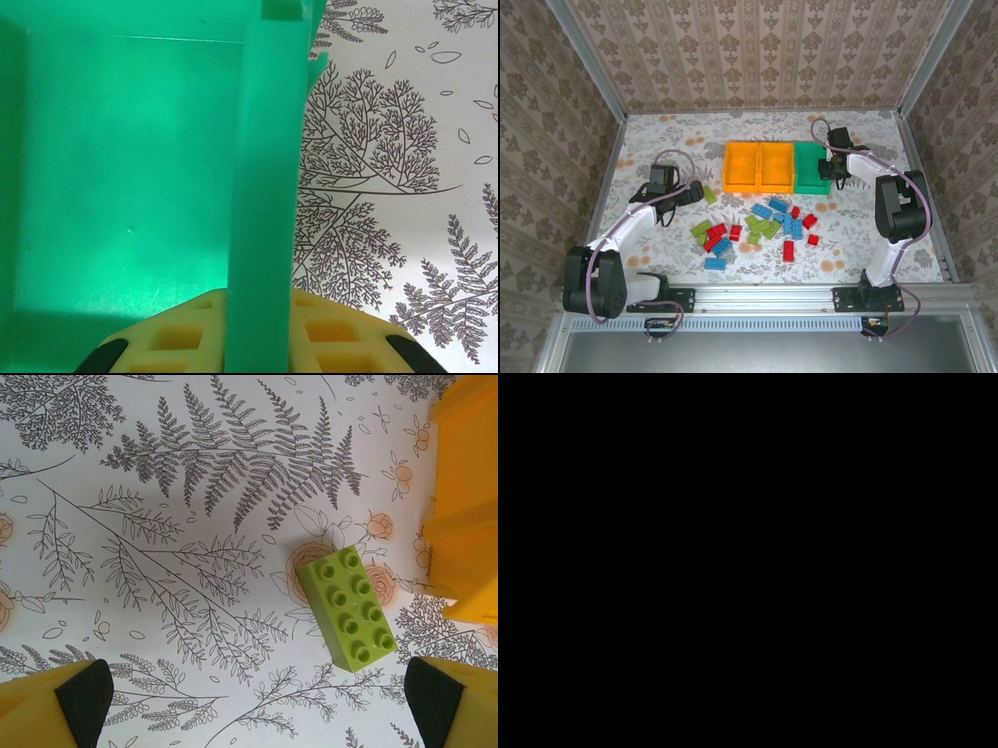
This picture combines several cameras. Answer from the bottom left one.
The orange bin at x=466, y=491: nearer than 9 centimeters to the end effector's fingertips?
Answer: no
